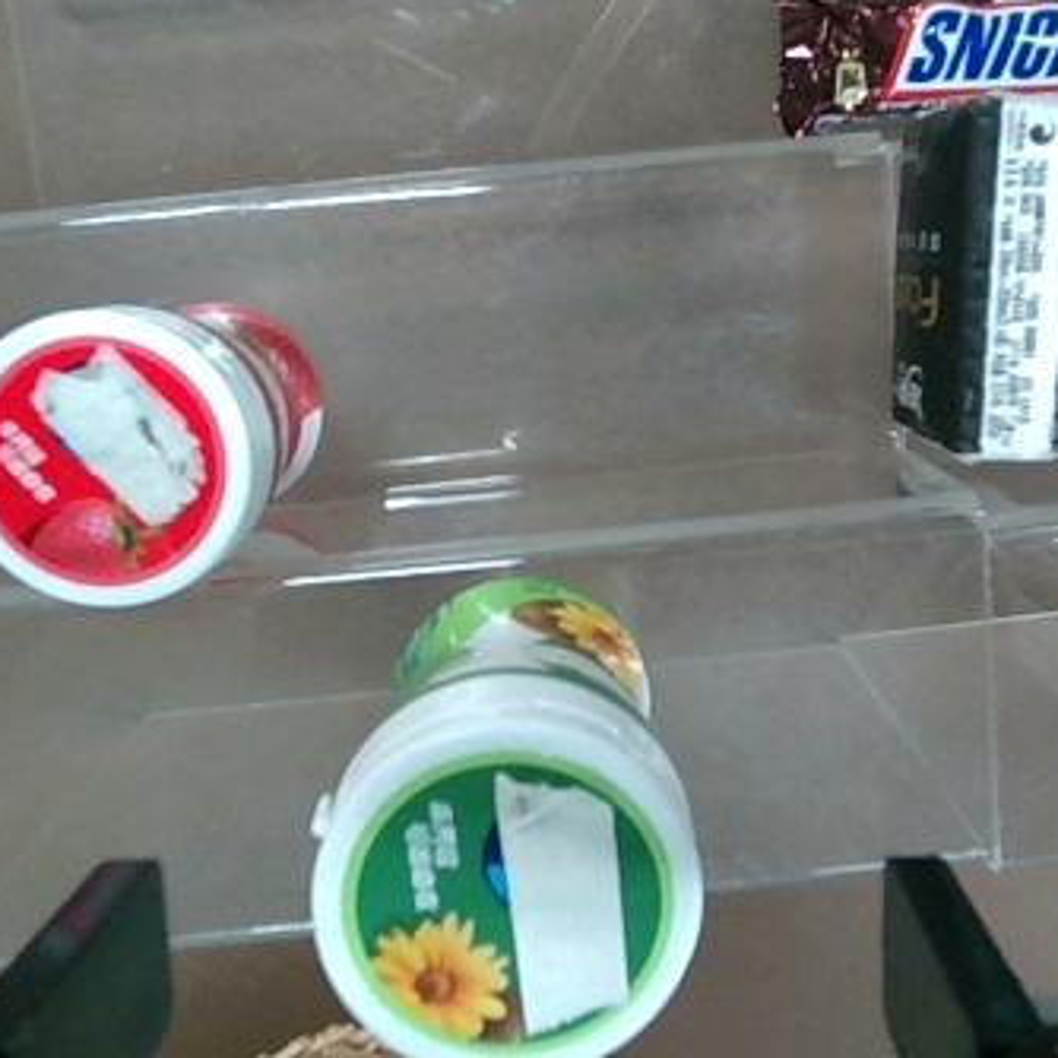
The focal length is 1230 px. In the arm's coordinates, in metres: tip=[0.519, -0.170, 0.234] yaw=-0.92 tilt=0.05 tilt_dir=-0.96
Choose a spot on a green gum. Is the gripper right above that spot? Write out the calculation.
Green gum: at (508, 872)
Where the gripper would land: (532, 833)
Error right in the image ~ -0.003 m
Error up in the image ~ -0.006 m
Image right, in the arm's axes = (cos(yaw), sin(yaw)) = (cos(-0.92), sin(-0.92)) = (0.606, -0.796)
Image up, in the arm's axes = (-sin(yaw), cos(yaw)) = (0.796, 0.606)
Move = error right * image right + error up * image up = -0.003 * (0.606, -0.796) + (-0.006) * (0.796, 0.606) = (-0.007, -0.001) m
Goal = tip + move = (0.519, -0.170) + (-0.007, -0.001) = (0.512, -0.171) m
Length of the move = sqrt((-0.007)**2 + (-0.001)**2) = 0.007 m
Lined up (within 0.02 m)? 0.007 < 0.02, so yes
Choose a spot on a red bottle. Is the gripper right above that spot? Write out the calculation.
Red bottle: at (121, 445)
Where the gripper would land: (532, 833)
Error right in the image ~ -0.073 m
Error up in the image ~ 0.048 m
Image right, in the arm's axes = (cos(yaw), sin(yaw)) = (cos(-0.92), sin(-0.92)) = (0.606, -0.796)
Image up, in the arm's axes = (-sin(yaw), cos(yaw)) = (0.796, 0.606)
Move = error right * image right + error up * image up = -0.073 * (0.606, -0.796) + 0.048 * (0.796, 0.606) = (-0.006, 0.087) m
Goal = tip + move = (0.519, -0.170) + (-0.006, 0.087) = (0.513, -0.083) m
Length of the move = sqrt((-0.006)**2 + 0.087**2) = 0.087 m
Lined up (within 0.02 m)? 0.087 >= 0.02, so no
